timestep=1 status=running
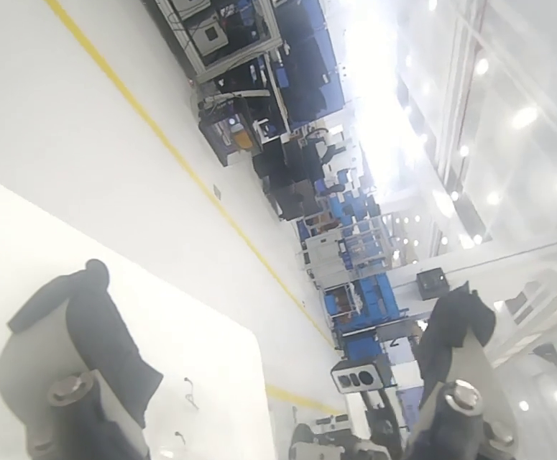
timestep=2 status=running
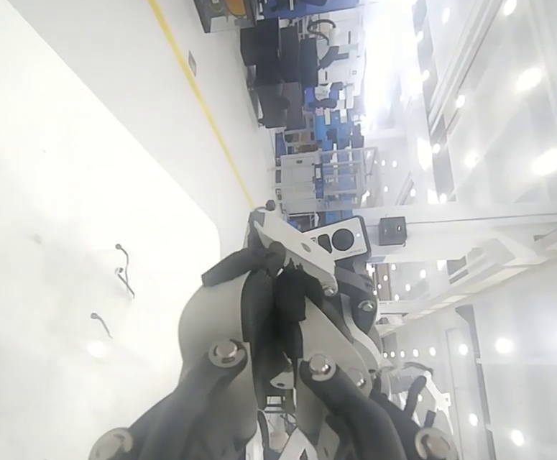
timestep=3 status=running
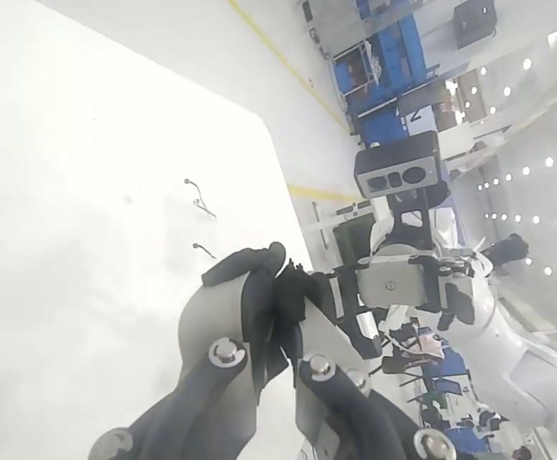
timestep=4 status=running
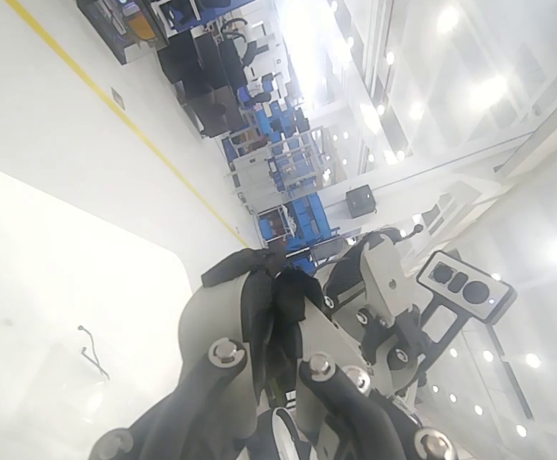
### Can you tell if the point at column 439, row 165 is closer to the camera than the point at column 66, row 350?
No

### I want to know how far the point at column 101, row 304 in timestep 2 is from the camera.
About 0.34m

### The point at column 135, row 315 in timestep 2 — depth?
About 0.39m

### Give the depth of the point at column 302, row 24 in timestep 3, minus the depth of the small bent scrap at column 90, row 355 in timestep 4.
4.76m

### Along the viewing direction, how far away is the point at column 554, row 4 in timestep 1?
About 6.75m

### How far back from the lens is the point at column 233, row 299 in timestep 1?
About 2.41m

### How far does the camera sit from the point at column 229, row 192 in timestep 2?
About 3.19m

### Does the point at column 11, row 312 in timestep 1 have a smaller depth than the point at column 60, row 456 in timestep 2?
No

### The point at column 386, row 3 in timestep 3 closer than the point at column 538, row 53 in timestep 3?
Yes

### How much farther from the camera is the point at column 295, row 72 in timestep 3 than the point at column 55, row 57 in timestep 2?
3.70m

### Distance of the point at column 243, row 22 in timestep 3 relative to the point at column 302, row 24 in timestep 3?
About 2.65m

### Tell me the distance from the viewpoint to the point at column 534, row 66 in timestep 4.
About 6.56m

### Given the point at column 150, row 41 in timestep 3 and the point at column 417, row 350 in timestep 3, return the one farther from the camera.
The point at column 417, row 350 in timestep 3

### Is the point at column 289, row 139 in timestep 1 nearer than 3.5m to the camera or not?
No

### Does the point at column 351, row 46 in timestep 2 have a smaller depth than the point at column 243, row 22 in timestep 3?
No

